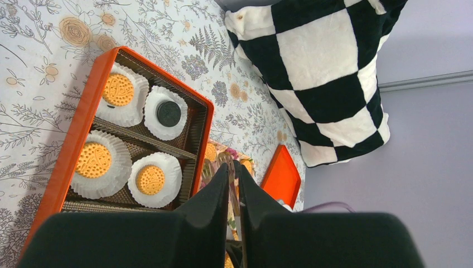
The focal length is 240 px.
If the goal is clearance from the orange cookie at column 150, row 180, is the correct sideways move for the gripper right or left? Answer: right
Looking at this image, would you say the golden cookie at column 94, row 162 sits more than 100mm from the gripper's fingertips in a direct line? Answer: yes
Is the gripper's fingertip position past the orange cookie at column 150, row 180 after moving 60mm forward? Answer: no
